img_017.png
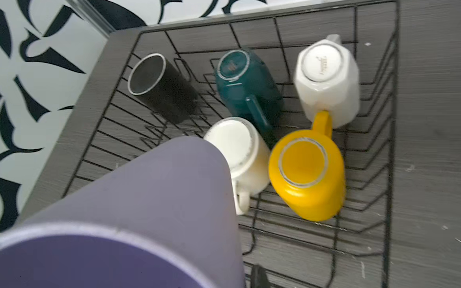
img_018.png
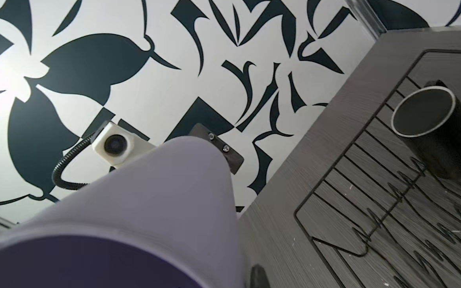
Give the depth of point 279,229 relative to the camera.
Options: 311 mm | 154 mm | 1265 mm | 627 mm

627 mm

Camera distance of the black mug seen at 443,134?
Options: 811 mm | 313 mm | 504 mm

313 mm

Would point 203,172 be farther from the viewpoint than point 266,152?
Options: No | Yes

No

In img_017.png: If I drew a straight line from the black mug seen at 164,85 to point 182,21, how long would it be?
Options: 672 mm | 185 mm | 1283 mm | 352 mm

352 mm

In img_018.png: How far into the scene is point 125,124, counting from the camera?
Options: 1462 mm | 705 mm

705 mm

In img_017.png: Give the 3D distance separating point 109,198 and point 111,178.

18 mm

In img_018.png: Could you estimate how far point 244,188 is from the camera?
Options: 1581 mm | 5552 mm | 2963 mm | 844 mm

844 mm

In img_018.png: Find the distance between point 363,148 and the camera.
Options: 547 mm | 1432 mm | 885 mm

547 mm

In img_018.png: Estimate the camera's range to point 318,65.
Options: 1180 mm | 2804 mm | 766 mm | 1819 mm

766 mm

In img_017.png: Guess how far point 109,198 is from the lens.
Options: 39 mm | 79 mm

79 mm

